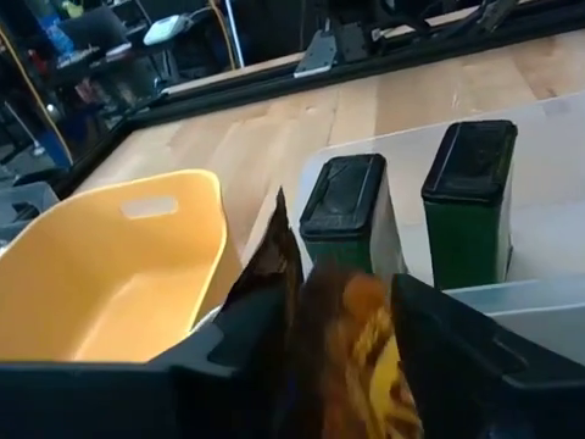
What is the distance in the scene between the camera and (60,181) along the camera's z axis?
1.624 feet

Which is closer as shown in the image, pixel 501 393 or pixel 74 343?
pixel 501 393

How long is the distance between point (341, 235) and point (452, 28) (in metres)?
0.425

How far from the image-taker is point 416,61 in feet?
1.547

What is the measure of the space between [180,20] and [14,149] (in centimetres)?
289.5

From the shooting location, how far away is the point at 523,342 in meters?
0.067

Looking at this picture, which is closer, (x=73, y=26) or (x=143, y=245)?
(x=143, y=245)

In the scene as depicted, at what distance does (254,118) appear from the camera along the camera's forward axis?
0.507 metres

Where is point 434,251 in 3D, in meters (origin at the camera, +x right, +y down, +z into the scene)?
(0.063, 0.014, 0.174)

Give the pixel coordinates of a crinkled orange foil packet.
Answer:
[367, 354]

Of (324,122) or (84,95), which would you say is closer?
(324,122)

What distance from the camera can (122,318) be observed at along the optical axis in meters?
0.279

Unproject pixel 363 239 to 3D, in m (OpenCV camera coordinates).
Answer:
(0.028, 0.008, 0.158)

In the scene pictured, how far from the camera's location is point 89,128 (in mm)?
2683

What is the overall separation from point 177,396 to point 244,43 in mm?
2819

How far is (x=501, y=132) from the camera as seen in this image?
0.576ft

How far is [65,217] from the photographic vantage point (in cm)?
27.6

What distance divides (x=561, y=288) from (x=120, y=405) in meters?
0.154
